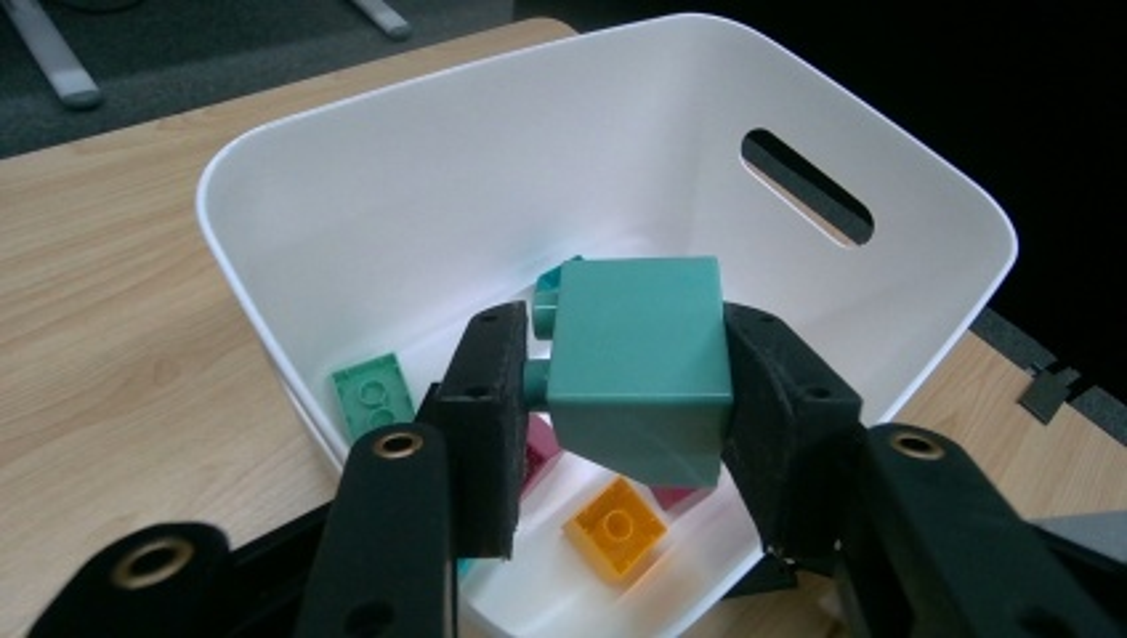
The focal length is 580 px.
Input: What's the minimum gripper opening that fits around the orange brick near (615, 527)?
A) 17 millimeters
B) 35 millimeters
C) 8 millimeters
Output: B
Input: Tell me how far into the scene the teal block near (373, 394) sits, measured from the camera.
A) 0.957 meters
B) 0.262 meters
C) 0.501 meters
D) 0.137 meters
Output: B
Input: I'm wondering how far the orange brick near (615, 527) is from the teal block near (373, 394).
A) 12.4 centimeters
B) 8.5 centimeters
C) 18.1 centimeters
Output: A
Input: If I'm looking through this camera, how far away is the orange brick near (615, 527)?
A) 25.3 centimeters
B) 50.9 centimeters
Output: A
